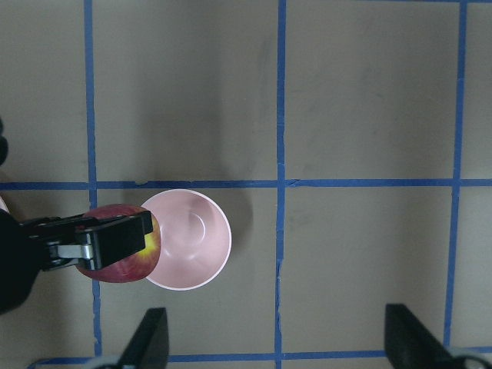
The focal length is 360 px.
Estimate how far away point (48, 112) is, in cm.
44.9
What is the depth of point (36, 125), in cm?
45.0
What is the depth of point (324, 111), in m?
0.461
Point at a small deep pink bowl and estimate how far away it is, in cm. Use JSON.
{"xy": [195, 228], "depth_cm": 47.0}
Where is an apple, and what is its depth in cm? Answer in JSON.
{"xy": [137, 265], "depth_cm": 33.6}
